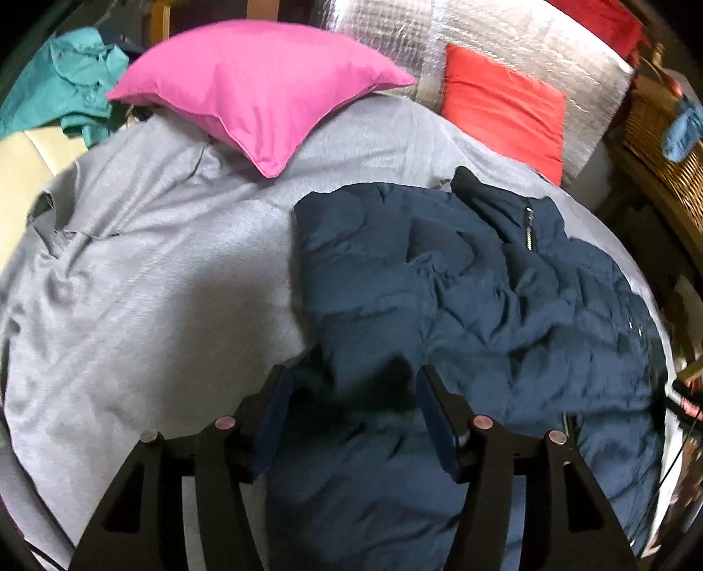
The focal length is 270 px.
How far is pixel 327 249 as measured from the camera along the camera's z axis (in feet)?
0.606

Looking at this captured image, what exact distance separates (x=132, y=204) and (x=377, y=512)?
0.408m

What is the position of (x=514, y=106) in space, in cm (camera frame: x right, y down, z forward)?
(44.1, -52.5, 47.8)

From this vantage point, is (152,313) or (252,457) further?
(152,313)

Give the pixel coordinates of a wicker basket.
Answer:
(655, 144)

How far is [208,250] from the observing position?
0.705ft

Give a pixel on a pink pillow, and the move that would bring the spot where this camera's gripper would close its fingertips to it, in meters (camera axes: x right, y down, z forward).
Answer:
(264, 83), offset (-0.093, -0.271, 0.078)

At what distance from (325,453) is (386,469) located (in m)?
0.036

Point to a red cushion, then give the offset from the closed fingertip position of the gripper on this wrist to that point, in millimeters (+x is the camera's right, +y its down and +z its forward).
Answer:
[505,105], offset (412, -556, 352)

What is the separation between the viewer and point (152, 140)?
25.7cm

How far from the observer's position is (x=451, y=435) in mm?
69

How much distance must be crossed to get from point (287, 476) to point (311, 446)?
0.90 inches

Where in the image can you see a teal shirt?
(66, 75)

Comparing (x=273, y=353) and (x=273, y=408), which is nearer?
(x=273, y=408)

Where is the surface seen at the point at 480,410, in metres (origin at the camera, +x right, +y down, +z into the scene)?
(0.079, 0.065, 0.141)

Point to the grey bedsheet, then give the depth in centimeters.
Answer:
(154, 286), 18.9 centimeters

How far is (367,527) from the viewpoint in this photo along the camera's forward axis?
0.110 meters

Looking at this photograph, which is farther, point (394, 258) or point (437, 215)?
point (437, 215)

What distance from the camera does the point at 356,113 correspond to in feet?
1.137

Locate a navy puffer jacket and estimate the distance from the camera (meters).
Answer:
(462, 286), 0.172 meters

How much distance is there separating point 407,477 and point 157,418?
0.543 ft

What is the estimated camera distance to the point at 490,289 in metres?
0.177

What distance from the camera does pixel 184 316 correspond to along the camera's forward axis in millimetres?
181
